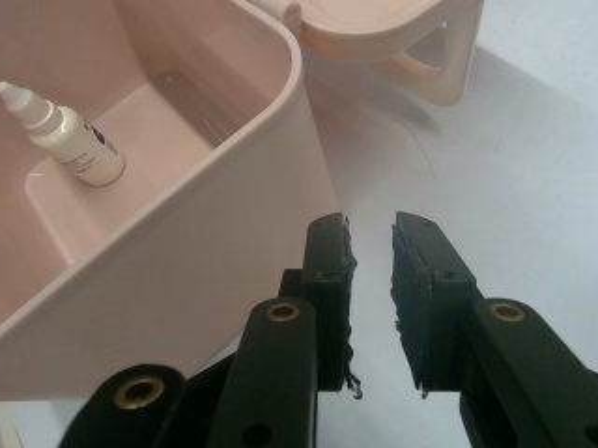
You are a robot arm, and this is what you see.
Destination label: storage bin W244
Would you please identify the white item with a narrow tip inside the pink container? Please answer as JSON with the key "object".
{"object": "bottle"}

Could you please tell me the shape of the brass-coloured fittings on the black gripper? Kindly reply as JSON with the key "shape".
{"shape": "round"}

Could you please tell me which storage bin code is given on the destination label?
The destination label gives storage bin W244.

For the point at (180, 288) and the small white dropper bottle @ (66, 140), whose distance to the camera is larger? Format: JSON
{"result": "small white dropper bottle @ (66, 140)"}

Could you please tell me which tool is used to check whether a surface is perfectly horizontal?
A spirit level

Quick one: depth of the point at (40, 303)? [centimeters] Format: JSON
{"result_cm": 11.3}

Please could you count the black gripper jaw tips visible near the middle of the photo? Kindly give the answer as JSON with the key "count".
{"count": 2}

